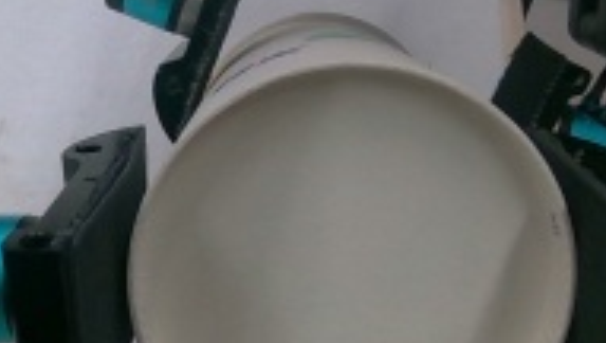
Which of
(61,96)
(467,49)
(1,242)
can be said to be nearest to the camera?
(1,242)

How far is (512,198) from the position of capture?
0.277ft

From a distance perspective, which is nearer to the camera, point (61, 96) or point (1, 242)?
point (1, 242)

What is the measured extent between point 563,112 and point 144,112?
135 millimetres

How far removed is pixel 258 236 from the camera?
0.08 m

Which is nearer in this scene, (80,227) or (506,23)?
(80,227)

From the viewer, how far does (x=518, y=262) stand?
8.6cm

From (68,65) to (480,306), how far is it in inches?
7.13

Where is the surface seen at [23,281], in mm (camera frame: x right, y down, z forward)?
(-30, 12, 72)

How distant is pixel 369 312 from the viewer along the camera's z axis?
0.280 ft

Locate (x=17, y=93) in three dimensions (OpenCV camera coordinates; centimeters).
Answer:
(-9.3, -2.5, 21.9)

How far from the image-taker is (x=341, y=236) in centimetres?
8.4

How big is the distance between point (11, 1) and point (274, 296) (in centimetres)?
19.8

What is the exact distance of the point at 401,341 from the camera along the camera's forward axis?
86 mm

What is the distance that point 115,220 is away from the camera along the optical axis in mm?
87

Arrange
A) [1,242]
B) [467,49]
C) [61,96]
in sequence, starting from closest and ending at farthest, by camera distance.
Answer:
[1,242] → [61,96] → [467,49]

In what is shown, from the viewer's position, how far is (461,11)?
26.7 cm

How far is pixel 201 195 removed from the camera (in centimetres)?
8.4

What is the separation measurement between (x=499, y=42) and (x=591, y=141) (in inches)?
5.29

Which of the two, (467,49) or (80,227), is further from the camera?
(467,49)

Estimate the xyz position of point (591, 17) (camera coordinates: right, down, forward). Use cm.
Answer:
(5.2, -2.8, 12.7)

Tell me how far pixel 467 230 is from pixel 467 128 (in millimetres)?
12

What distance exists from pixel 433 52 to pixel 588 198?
0.17m
